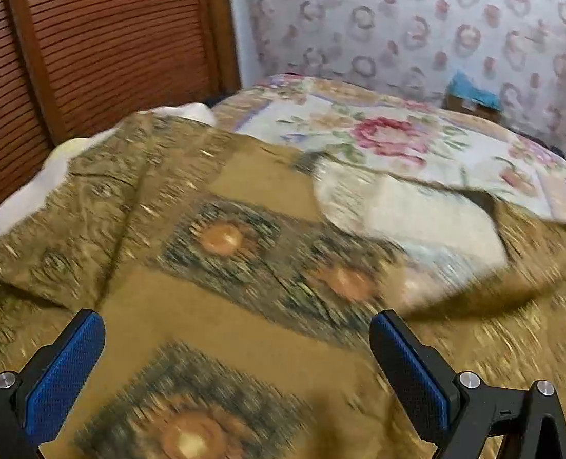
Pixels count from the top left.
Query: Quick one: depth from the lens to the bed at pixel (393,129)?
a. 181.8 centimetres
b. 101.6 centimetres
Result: b.
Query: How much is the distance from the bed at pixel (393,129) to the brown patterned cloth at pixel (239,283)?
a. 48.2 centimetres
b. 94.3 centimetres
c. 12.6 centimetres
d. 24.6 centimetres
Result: b.
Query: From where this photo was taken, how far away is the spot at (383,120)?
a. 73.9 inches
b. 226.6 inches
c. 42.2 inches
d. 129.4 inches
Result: c.
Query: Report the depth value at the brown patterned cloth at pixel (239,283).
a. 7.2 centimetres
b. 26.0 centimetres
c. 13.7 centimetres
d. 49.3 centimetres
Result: b.
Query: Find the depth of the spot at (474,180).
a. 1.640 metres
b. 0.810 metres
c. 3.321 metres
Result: b.
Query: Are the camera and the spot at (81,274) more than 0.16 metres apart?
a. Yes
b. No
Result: a.
